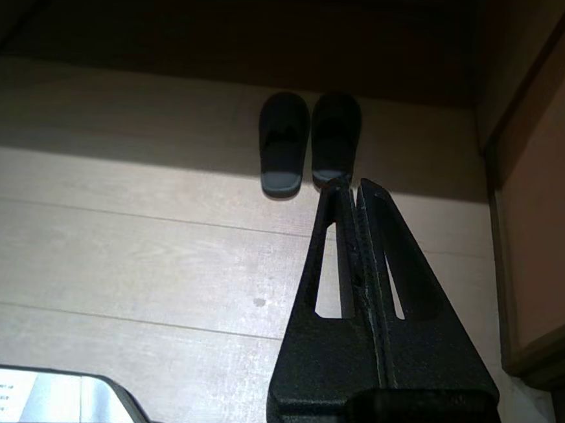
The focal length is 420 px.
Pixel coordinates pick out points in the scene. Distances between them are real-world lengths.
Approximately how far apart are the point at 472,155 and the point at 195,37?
2.442 feet

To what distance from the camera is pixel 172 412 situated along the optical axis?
65.0 centimetres

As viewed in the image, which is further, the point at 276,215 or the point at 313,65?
the point at 313,65

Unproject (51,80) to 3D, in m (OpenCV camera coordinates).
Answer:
(-0.536, -0.307, 1.023)

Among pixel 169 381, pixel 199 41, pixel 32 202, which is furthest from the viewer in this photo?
pixel 199 41

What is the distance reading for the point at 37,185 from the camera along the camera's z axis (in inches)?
34.33

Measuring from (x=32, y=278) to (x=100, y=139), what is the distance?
1.038ft

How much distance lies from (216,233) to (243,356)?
232 millimetres

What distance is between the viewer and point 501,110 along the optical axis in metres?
0.78

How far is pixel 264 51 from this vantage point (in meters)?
1.06

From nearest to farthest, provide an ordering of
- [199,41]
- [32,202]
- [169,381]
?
[169,381] < [32,202] < [199,41]

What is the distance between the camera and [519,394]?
634mm

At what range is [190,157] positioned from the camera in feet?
2.94

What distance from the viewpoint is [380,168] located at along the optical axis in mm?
869

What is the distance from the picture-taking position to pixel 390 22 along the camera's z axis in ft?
3.65

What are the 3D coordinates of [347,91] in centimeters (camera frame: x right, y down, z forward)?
(15.6, -28.7, 98.4)

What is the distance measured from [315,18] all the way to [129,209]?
709 millimetres

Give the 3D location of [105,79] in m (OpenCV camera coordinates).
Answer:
(-0.413, -0.313, 1.022)

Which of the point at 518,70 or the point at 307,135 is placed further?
the point at 307,135

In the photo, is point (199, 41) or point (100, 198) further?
point (199, 41)

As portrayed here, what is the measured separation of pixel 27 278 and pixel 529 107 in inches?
36.70

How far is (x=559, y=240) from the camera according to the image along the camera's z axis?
1.828 ft

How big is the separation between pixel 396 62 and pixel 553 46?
1.442 feet
